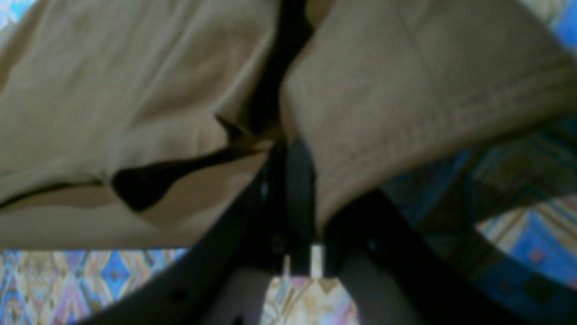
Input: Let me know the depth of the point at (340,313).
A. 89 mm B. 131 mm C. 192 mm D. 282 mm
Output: B
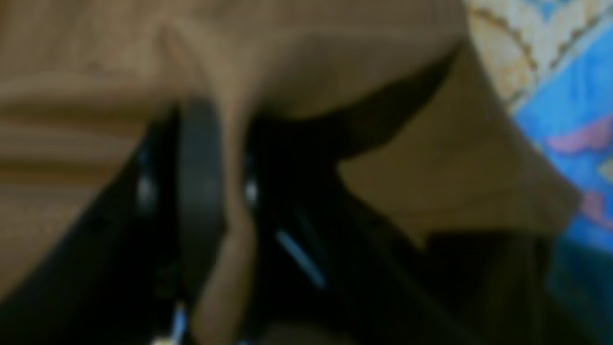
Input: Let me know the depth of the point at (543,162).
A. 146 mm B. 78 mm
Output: A
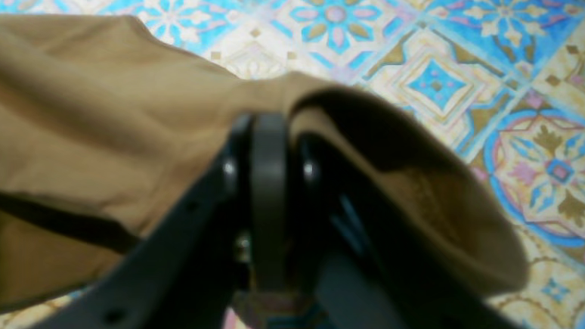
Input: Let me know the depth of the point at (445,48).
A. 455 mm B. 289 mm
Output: B
